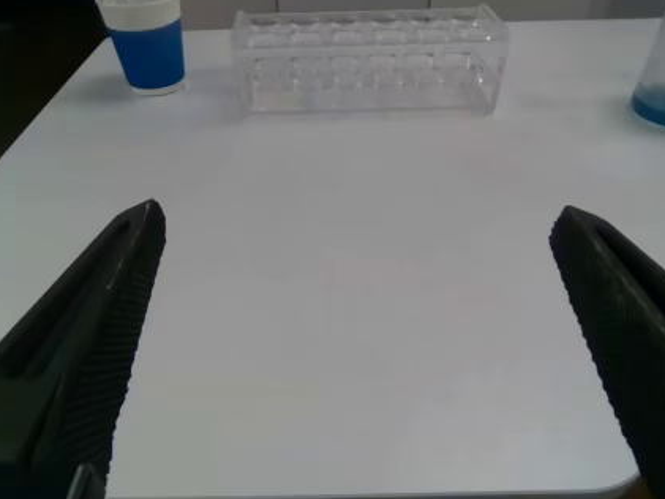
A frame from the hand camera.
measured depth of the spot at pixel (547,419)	24.5 centimetres
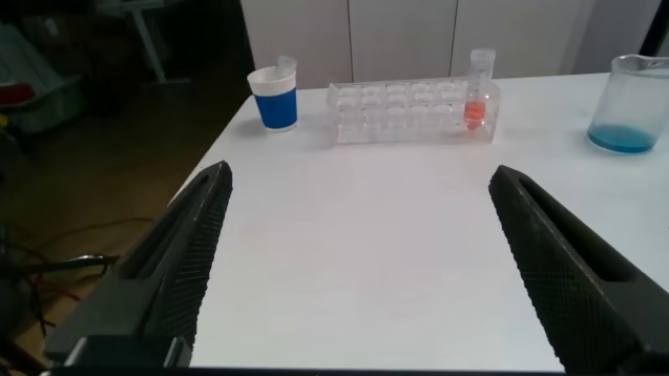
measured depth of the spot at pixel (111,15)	294.9 centimetres
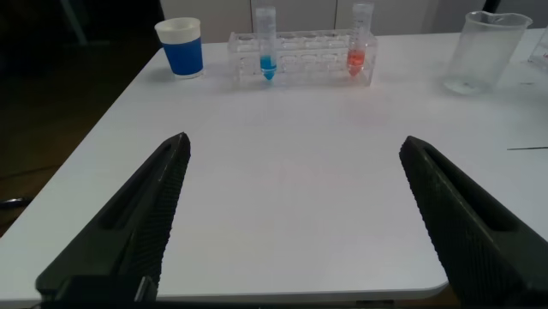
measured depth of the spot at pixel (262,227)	26.2 centimetres
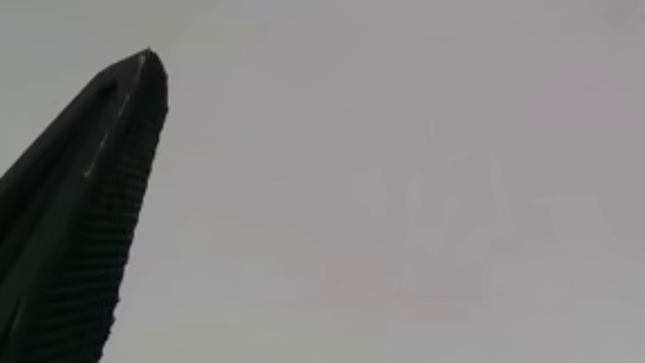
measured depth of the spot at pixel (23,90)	36.9 centimetres
